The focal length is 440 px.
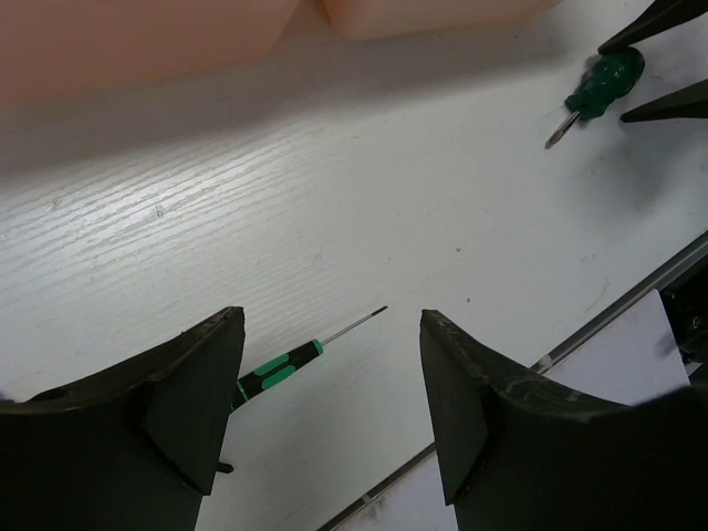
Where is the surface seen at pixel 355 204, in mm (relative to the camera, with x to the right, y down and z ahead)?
(6, -41, 271)

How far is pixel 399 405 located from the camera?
0.273 metres

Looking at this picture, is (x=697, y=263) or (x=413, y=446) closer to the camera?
(x=413, y=446)

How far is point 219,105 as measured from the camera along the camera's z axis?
0.246 meters

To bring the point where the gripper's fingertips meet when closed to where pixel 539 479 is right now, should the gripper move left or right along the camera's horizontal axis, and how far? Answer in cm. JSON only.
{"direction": "right", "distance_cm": 3.2}

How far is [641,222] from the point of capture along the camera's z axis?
356 millimetres

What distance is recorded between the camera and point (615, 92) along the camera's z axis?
1.060ft

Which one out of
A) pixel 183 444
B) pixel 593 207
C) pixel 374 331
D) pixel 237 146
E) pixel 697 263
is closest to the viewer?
pixel 183 444

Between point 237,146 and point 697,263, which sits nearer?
point 237,146

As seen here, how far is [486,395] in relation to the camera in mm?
79

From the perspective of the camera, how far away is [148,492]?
0.265 ft

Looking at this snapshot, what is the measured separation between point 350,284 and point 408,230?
0.177 feet

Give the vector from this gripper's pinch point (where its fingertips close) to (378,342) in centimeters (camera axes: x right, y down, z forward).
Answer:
(2.6, 2.9, 12.2)

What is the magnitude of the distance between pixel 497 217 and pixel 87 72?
257mm

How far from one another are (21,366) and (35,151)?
0.349ft

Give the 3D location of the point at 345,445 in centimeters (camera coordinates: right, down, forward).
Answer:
(0.0, 10.5, 26.0)

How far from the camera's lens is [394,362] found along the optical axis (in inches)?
10.78

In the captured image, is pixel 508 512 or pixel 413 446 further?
pixel 413 446

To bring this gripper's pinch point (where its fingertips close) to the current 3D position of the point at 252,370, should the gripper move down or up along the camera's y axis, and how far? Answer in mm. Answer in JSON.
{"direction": "down", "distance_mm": 40}

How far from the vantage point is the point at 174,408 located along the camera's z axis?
0.092 metres

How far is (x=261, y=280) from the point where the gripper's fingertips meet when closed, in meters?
0.109

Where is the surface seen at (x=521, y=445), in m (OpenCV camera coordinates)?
(0.026, 0.026, 0.063)

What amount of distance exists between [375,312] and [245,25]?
16.9 cm

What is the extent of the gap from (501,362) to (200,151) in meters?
0.205

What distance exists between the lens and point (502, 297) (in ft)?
1.000

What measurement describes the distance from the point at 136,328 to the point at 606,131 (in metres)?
0.372

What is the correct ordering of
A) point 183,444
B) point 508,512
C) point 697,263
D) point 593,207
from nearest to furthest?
point 508,512, point 183,444, point 593,207, point 697,263
